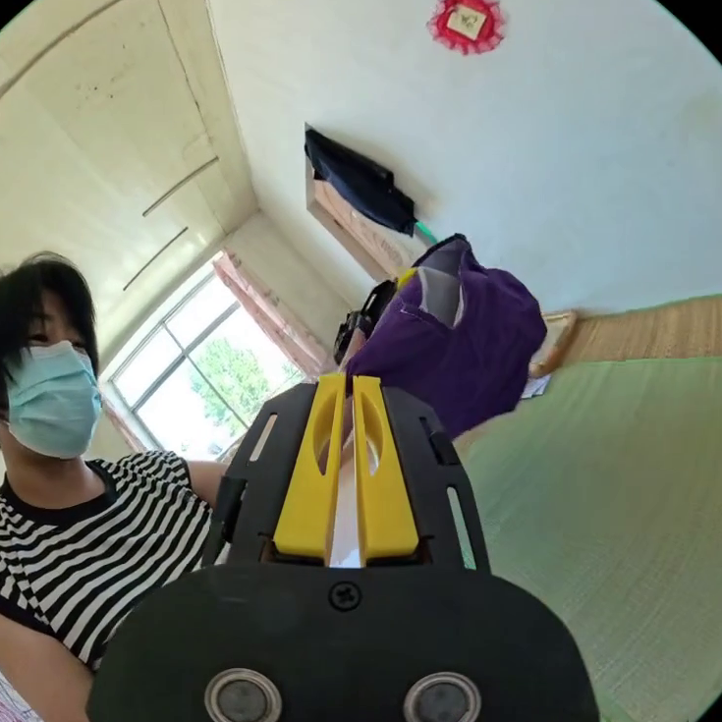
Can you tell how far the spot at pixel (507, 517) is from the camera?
Looks like 53.5 centimetres.
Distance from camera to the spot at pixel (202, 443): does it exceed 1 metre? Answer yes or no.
yes
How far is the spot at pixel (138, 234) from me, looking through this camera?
About 204.3 centimetres from the camera.
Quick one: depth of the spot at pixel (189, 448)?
The camera is 309.6 centimetres from the spot at pixel (189, 448).
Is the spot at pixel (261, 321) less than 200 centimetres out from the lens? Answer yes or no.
no
